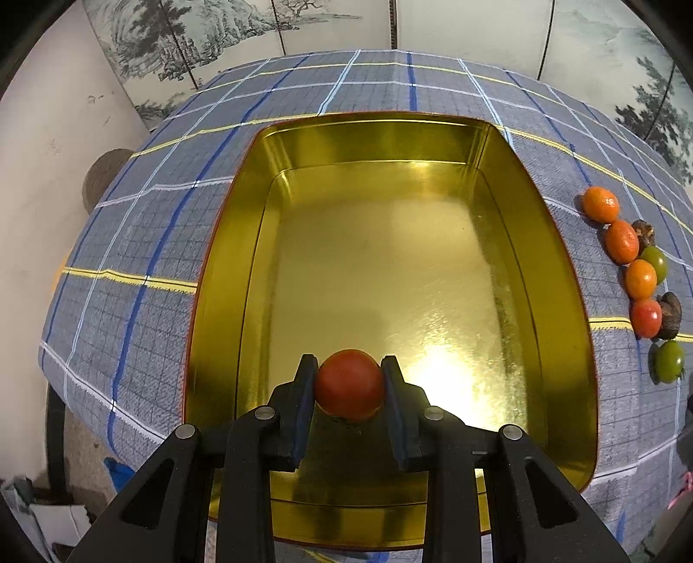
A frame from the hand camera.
Q: Camera distance of the open gold tin at (225,241) in centimetres?
A: about 13.0 centimetres
Q: Estimate depth: the red tomato at (349,385). Measure in centimetres.
A: about 9.9 centimetres
Q: The spot at pixel (555,157) further away than the spot at pixel (511,241)?
A: yes
Q: Compute the depth of the spot at pixel (351,387) in camera coordinates. Measure in centimetres.
A: about 9.8 centimetres
Q: What's the camera's distance to the spot at pixel (507,357) in centimetres?
A: about 12.8 centimetres
